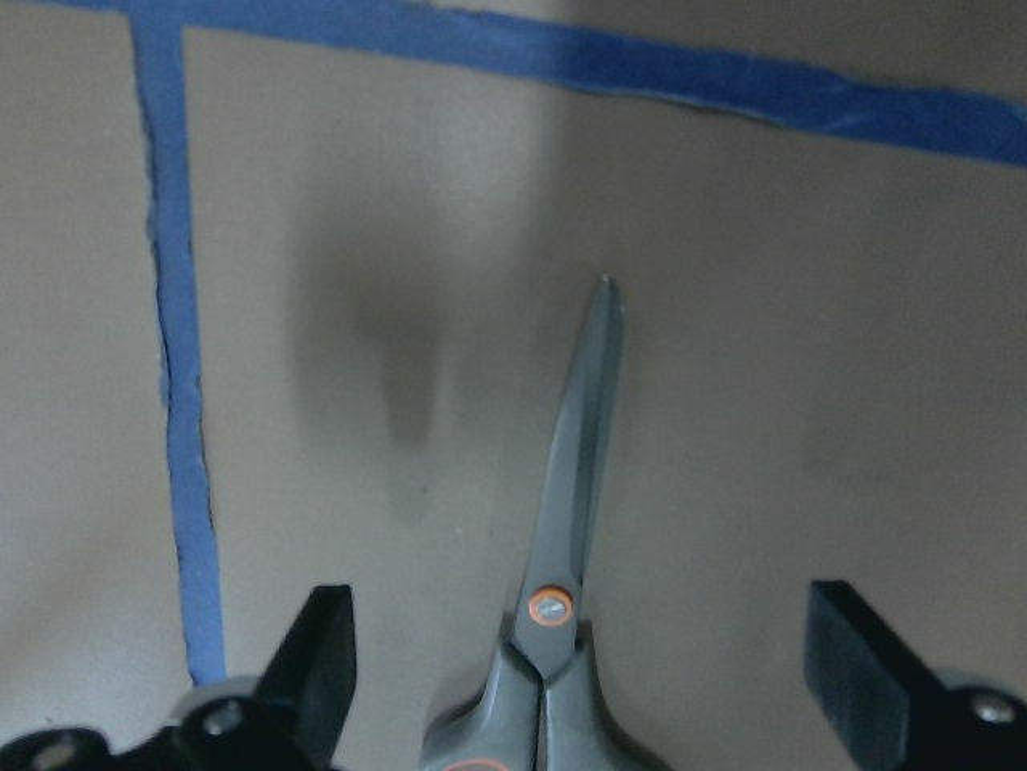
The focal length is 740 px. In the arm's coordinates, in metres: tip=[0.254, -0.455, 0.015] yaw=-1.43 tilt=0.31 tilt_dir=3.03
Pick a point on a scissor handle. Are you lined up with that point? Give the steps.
Scissor handle: at (493, 738)
Going straight down, the gripper lands at: (575, 583)
Error right in the picture ≈ -0.022 m
Error up in the picture ≈ -0.051 m
Picture right, in the arm's axes = (cos(yaw), sin(yaw)) = (cos(-1.43), sin(-1.43)) = (0.140, -0.990)
Picture up, in the arm's axes = (-sin(yaw), cos(yaw)) = (0.990, 0.140)
Move = error right × picture right + error up × picture up = -0.022 × (0.140, -0.990) + (-0.051) × (0.990, 0.140) = (-0.054, 0.015) m
Goal = tip + move = (0.254, -0.455) + (-0.054, 0.015) = (0.200, -0.440) m
Distance to move = √((-0.054)² + 0.015²) = 0.056 m
Lined up (within 0.02 m)? 0.056 ≥ 0.02, so no
